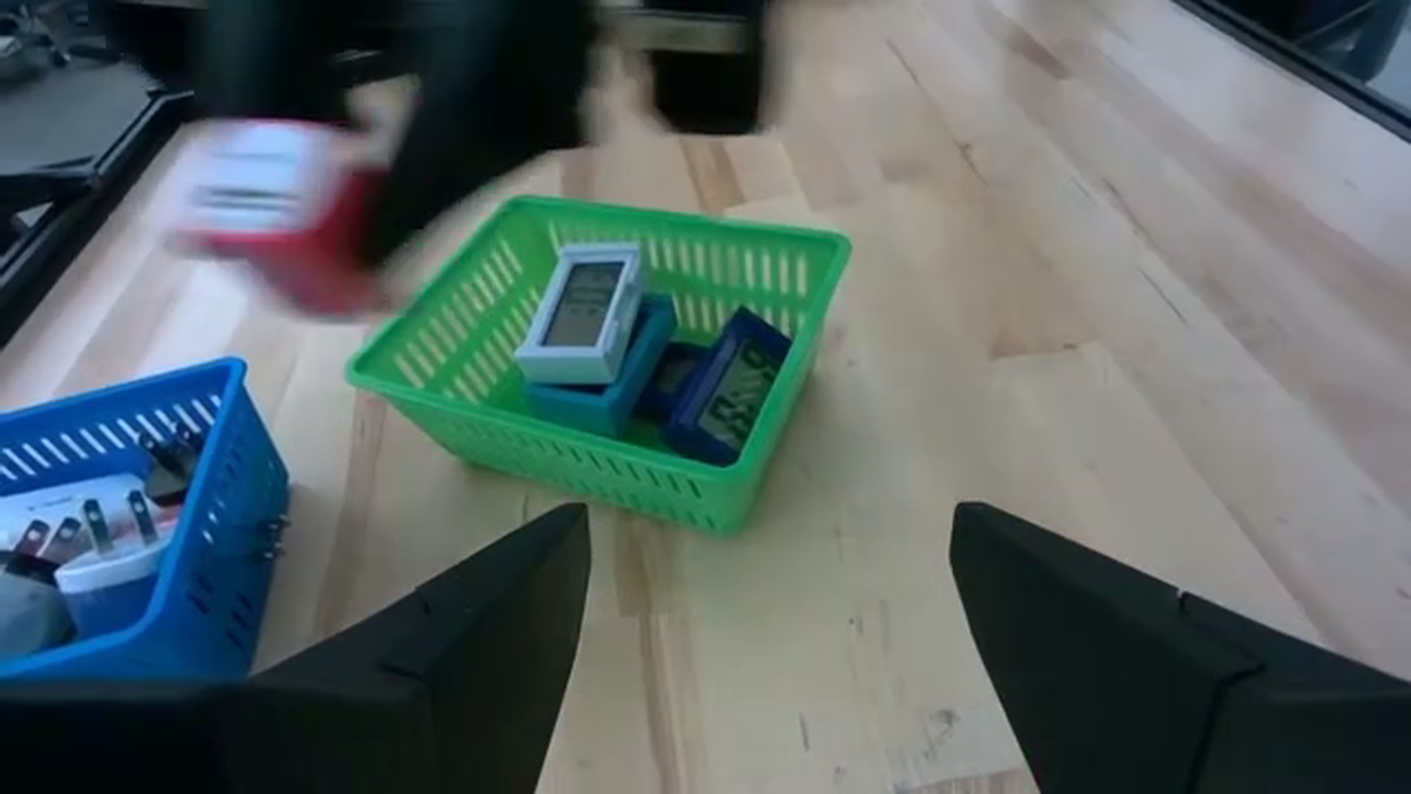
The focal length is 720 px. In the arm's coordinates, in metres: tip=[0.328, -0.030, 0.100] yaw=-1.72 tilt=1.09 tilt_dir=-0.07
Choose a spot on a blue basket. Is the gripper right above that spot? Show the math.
Blue basket: at (71, 437)
Where the gripper would land: (812, 753)
Gap right in the image ~ -0.258 m
Gap up in the image ~ 0.105 m
Image right, in the arm's axes = (cos(yaw), sin(yaw)) = (cos(-1.72), sin(-1.72)) = (-0.149, -0.989)
Image up, in the arm's axes = (-sin(yaw), cos(yaw)) = (0.989, -0.149)
Move = gap right * image right + gap up * image up = -0.258 * (-0.149, -0.989) + 0.105 * (0.989, -0.149) = (0.142, 0.240) m
Goal = tip + move = (0.328, -0.030) + (0.142, 0.240) = (0.470, 0.210) m
Distance to move = sqrt(0.142**2 + 0.240**2) = 0.279 m
Lined up (within 0.02 m)? 0.279 >= 0.02, so no
